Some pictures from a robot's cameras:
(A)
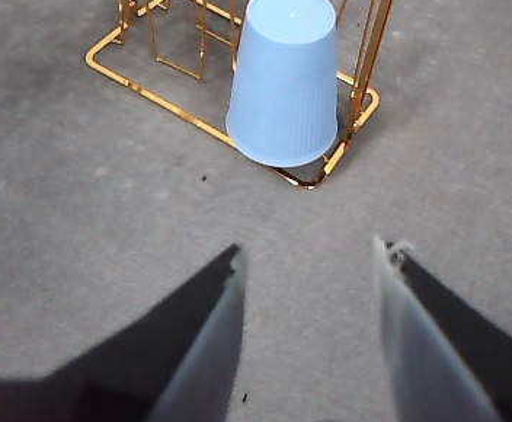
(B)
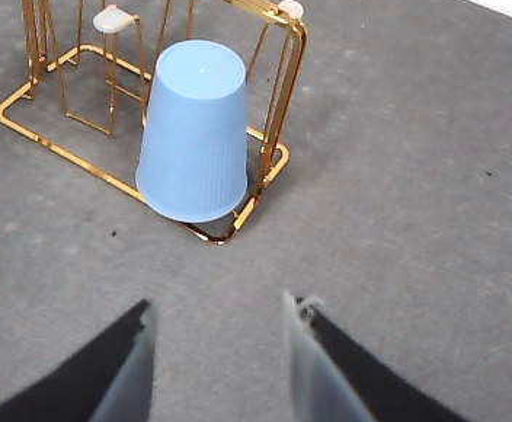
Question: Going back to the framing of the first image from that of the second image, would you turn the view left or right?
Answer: Left.

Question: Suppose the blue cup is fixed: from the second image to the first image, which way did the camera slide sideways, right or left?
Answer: Left.

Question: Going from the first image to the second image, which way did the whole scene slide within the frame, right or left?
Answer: Left.

